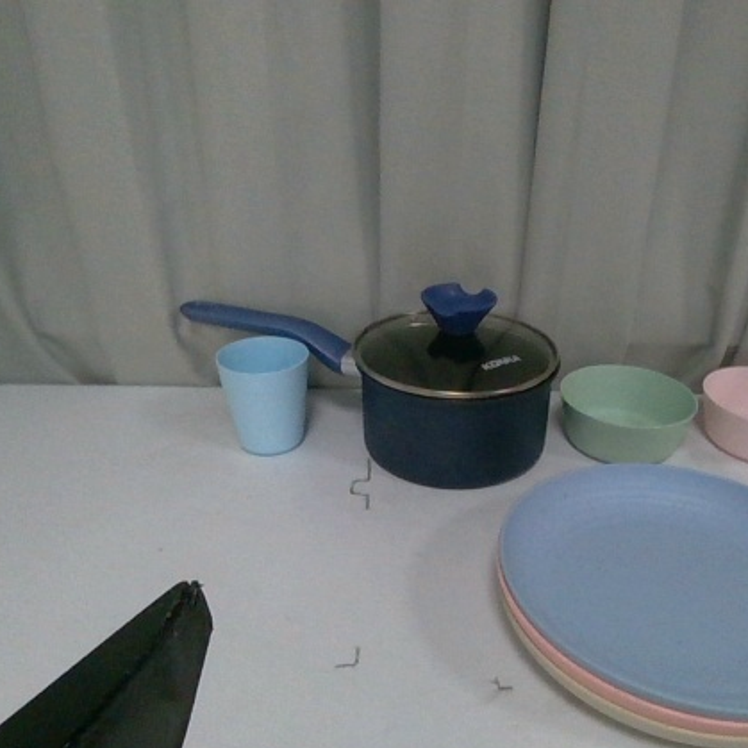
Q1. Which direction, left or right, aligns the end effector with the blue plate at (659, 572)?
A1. right

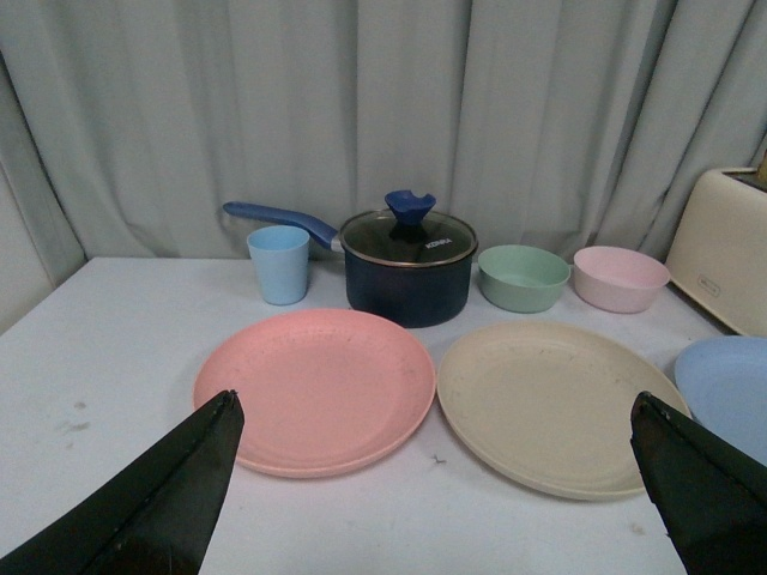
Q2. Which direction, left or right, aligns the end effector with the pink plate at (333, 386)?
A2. left

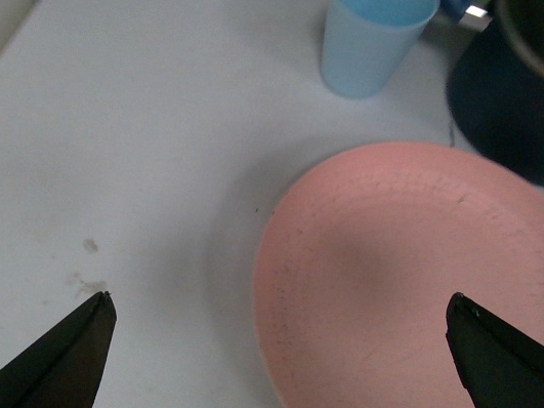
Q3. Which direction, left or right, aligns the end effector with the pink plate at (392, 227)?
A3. right

